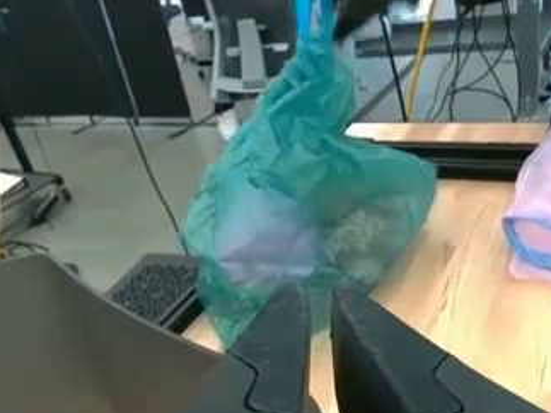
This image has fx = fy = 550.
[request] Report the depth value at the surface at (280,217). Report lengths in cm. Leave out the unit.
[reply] 50.7
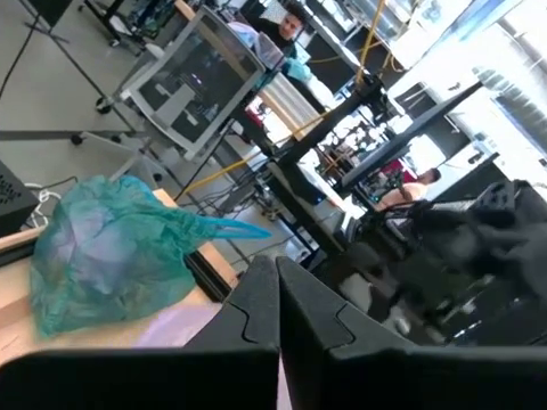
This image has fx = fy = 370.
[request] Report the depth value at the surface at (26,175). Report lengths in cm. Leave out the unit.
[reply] 170.0
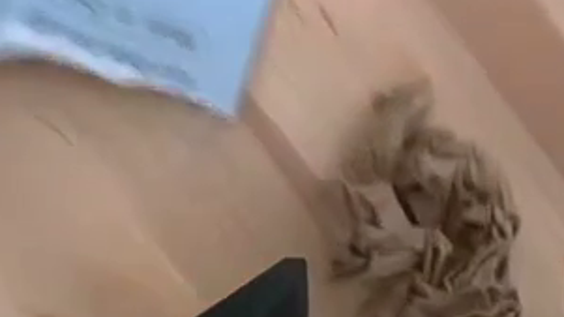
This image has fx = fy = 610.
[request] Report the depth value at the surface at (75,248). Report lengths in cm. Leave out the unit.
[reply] 16.2
